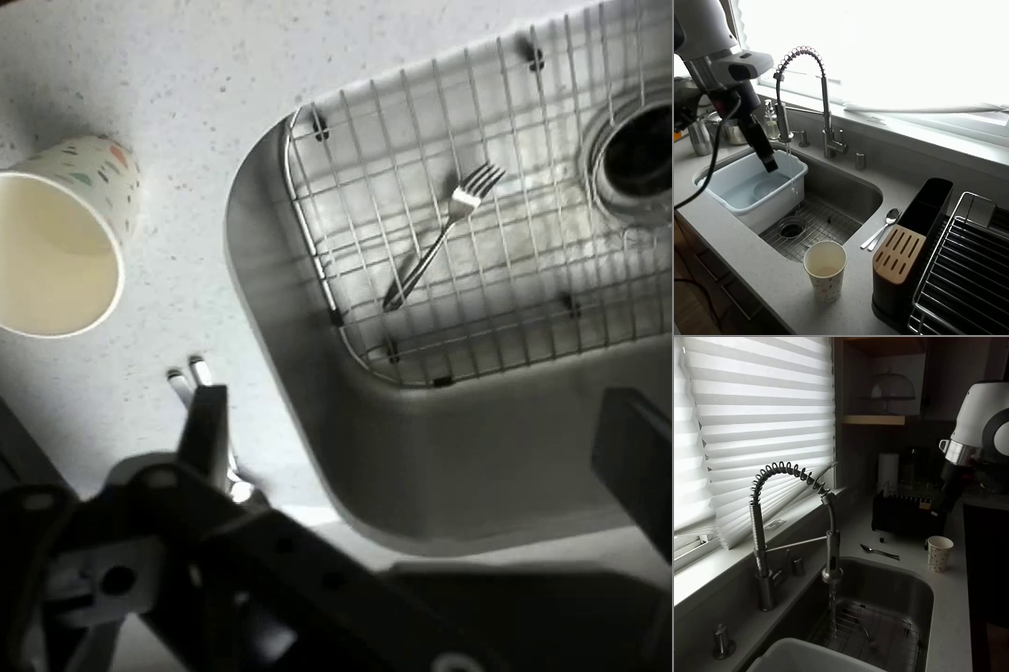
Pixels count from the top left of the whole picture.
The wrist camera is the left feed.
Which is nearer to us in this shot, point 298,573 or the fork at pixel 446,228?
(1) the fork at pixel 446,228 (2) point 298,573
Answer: 2
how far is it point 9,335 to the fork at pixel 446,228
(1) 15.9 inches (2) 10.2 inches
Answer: 1
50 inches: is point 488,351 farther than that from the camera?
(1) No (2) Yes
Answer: 1
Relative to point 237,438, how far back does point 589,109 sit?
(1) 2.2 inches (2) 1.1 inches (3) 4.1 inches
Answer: 3
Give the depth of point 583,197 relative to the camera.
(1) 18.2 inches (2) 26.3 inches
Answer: 2
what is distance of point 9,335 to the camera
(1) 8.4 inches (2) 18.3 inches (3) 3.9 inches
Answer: 2
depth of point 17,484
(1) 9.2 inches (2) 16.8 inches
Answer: 2
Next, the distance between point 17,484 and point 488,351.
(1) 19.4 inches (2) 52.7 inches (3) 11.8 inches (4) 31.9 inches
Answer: 1
